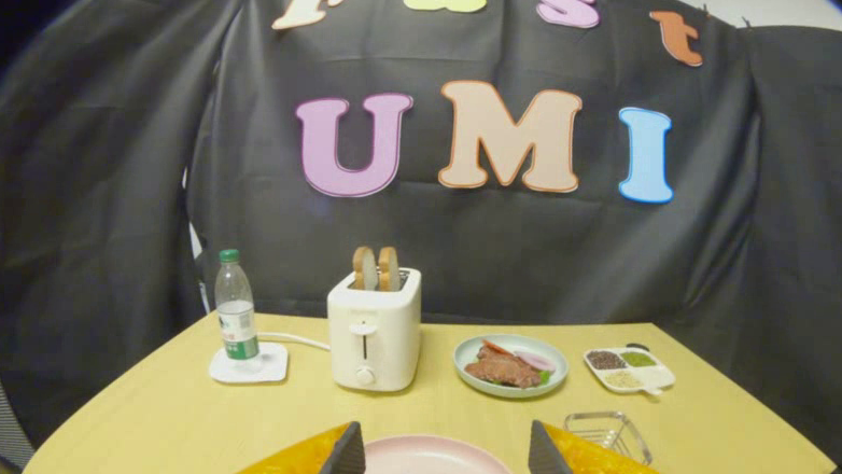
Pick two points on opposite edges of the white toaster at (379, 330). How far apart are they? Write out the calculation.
Actual size ~ 12.6 cm
Opposite edges: (330, 330), (419, 330)
Apparent size = 419 - 330 = 89 px
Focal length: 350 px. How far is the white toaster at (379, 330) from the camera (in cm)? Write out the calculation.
Distance from the camera = focal length * actual size / apparent size = 350 * 12.6 / 89 = 49.6 cm
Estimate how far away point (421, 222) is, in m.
0.83
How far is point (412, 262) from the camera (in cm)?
86.2
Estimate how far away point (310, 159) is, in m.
0.76
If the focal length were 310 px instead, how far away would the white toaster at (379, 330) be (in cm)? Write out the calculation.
Distance from the camera = focal length * actual size / apparent size = 310 * 12.6 / 89 = 43.9 cm
